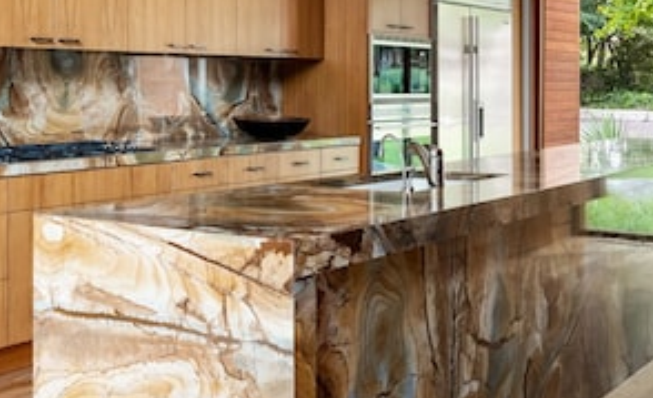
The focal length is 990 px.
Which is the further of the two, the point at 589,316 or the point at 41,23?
the point at 41,23

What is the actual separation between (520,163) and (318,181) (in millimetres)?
983

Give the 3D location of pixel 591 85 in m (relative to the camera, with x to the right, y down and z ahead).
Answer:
(2.08, -0.88, 7.59)

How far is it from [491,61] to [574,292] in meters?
4.30

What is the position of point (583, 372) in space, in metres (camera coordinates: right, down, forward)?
(0.90, 0.60, 3.47)

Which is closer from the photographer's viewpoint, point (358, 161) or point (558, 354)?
point (558, 354)

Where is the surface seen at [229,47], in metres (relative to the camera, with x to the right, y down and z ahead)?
(-0.55, -0.86, 5.64)

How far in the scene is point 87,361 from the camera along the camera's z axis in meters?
2.40

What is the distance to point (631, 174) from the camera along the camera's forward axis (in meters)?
3.63

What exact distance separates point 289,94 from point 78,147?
6.22ft

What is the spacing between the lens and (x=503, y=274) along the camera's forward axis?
2.89 m

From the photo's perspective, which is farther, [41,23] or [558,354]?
[41,23]

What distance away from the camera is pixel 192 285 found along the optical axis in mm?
2181

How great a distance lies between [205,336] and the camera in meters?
2.17

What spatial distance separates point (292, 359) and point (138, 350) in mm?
433

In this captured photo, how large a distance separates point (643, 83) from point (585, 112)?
0.52 metres

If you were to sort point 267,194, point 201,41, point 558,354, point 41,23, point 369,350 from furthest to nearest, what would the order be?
point 201,41
point 41,23
point 558,354
point 267,194
point 369,350

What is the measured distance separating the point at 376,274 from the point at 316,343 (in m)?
0.29

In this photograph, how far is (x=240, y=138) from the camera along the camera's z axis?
5.96 meters

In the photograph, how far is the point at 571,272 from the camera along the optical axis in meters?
3.31

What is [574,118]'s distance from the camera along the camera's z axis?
304 inches

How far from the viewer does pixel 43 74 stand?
16.5ft

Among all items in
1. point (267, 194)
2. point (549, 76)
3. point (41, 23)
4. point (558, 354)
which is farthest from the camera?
point (549, 76)
